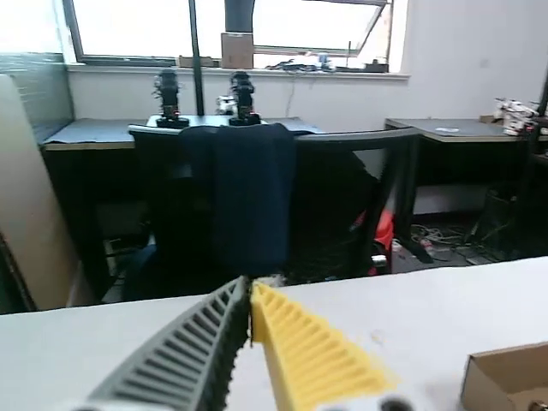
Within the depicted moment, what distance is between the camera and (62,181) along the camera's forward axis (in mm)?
1655

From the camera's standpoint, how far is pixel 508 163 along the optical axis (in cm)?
219.6

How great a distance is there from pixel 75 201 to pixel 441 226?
1.87m

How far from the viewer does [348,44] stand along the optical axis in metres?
2.04

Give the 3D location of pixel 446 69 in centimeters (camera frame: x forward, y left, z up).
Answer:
(211.6, -93.2, 75.5)

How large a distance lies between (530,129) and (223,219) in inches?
66.88

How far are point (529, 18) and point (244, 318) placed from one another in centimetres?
261.0

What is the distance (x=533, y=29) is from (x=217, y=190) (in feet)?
7.62

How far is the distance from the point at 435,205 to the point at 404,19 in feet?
3.37

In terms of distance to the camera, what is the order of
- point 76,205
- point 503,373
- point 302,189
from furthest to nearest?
1. point 76,205
2. point 302,189
3. point 503,373

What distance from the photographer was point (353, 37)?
2.03 m

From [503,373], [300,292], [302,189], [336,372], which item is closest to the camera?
[336,372]

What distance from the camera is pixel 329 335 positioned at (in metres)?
0.10

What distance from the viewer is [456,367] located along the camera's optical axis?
38.1cm

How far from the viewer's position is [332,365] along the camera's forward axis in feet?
0.28

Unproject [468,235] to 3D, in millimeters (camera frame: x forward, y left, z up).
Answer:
(2067, -1029, -146)

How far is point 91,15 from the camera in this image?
1.79 m

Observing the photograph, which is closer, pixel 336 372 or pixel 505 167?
pixel 336 372

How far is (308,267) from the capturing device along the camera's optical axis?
79.3 cm

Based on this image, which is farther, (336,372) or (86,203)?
(86,203)

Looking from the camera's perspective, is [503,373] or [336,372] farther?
[503,373]

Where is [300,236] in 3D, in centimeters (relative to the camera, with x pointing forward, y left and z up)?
(75.0, -5.0, -5.5)

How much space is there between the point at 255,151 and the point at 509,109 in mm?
1727
